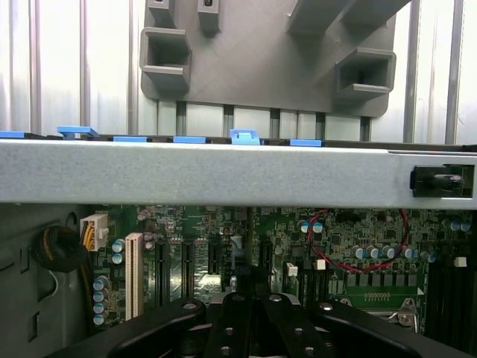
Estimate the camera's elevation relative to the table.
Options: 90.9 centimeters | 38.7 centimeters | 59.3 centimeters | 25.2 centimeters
25.2 centimeters
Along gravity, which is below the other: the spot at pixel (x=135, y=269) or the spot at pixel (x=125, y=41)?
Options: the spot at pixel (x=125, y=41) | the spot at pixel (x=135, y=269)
the spot at pixel (x=125, y=41)
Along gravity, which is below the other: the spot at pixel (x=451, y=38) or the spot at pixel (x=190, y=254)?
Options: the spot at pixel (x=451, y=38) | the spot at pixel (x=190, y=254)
the spot at pixel (x=451, y=38)
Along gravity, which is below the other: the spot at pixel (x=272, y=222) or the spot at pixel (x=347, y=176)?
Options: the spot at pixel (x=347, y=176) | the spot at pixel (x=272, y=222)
the spot at pixel (x=272, y=222)
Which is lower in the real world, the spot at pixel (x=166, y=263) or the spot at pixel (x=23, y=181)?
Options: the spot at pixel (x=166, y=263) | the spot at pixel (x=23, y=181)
the spot at pixel (x=166, y=263)
